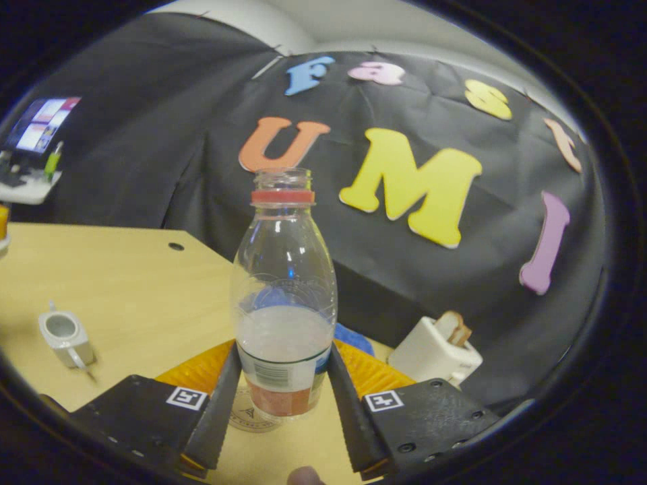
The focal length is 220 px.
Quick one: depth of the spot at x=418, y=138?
22.9 inches
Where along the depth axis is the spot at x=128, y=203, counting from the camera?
26.2 inches
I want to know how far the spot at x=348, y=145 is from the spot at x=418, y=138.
9.5 inches
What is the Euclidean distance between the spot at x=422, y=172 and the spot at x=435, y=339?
19.5 inches
